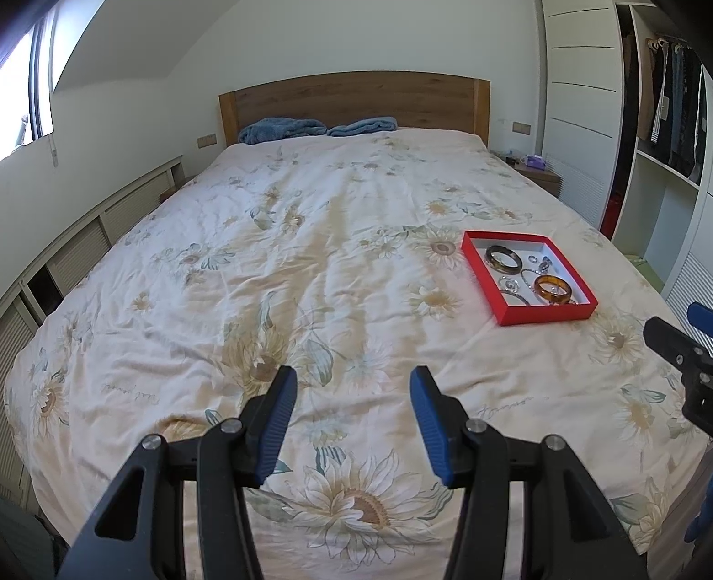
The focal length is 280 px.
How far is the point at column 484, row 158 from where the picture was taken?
122.7 cm
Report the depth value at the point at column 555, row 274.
45.5 cm
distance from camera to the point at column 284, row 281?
45.4 cm
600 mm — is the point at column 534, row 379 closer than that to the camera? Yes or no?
yes
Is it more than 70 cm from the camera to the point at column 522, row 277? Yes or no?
no
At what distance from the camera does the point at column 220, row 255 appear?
52.5 cm
